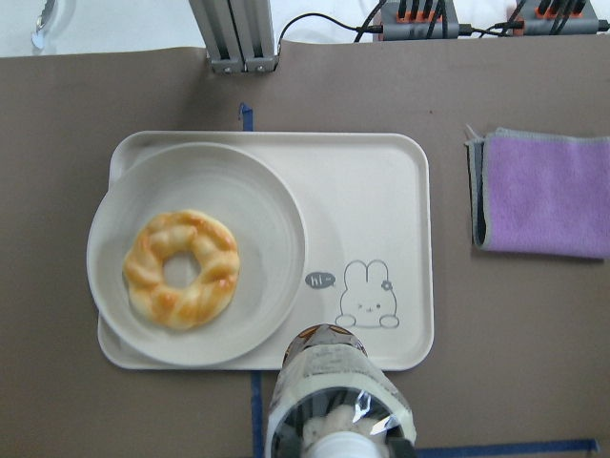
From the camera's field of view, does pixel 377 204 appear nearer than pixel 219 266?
No

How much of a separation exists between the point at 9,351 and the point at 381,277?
1.178 ft

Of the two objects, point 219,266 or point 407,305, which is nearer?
point 219,266

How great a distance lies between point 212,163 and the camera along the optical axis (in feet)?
1.389

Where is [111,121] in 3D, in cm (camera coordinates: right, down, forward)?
(-19.7, -10.7, 44.5)

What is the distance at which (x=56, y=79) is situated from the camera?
0.451 m

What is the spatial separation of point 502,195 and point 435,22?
234mm

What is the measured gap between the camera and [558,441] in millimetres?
403

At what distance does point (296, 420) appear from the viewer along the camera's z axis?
0.177 metres

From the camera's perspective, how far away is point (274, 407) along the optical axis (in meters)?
0.193

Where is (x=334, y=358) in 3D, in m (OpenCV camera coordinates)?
(0.014, 0.064, 0.215)

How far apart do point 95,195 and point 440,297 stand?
351 millimetres

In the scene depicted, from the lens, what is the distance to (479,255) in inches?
16.87

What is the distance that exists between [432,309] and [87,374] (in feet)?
1.072

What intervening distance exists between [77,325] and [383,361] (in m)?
0.290

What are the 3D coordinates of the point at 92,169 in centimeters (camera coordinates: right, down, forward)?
(-21.2, -5.8, 43.8)

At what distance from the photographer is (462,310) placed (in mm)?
421

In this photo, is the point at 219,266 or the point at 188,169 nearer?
the point at 219,266

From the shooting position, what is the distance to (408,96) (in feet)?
1.479

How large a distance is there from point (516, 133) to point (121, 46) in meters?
0.484

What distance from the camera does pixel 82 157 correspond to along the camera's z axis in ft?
1.442
